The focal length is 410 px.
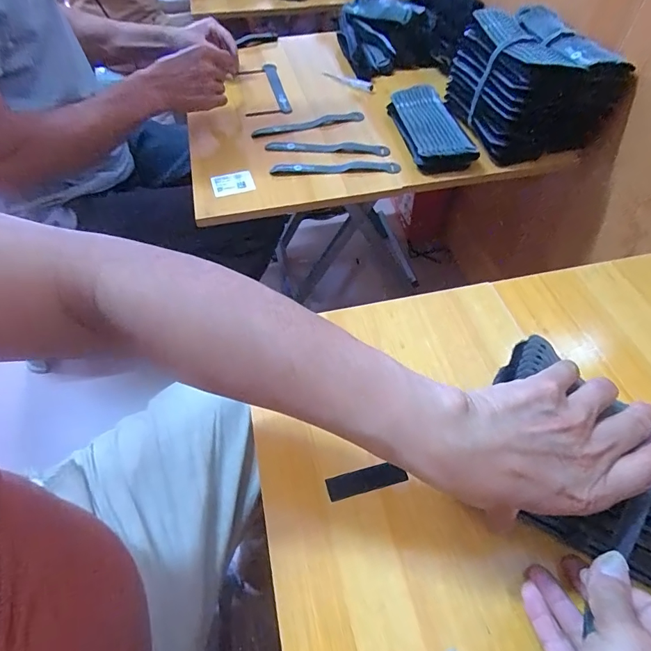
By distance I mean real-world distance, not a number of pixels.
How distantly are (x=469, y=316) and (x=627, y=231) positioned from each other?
1.092 feet

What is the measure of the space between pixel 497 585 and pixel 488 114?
61.6 centimetres

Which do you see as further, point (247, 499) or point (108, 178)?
point (108, 178)

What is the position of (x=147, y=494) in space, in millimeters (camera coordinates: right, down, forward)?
(-180, 170, 412)

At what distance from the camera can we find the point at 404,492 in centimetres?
34.3

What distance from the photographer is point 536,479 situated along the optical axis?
242mm

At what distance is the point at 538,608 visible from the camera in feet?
0.924

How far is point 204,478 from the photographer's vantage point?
1.392 ft

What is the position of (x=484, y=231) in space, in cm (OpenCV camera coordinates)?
(46.9, -27.6, 120.5)

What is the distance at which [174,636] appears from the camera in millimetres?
365

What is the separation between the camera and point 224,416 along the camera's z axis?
1.466ft

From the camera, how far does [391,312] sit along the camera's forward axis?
0.456 metres

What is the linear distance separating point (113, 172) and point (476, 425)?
2.297 feet

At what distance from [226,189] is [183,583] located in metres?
0.496

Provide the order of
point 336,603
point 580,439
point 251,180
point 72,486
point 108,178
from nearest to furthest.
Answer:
point 580,439
point 336,603
point 72,486
point 251,180
point 108,178

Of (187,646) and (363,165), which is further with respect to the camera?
(363,165)

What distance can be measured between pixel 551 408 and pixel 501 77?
0.547m

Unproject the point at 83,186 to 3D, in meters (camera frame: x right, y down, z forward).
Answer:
(-0.411, -0.237, 0.694)

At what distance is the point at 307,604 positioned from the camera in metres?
0.303

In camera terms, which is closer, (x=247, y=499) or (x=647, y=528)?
(x=647, y=528)

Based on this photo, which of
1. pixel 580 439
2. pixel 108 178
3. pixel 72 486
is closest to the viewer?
pixel 580 439

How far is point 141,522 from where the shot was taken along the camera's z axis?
40.1 cm

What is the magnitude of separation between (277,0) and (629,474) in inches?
50.95
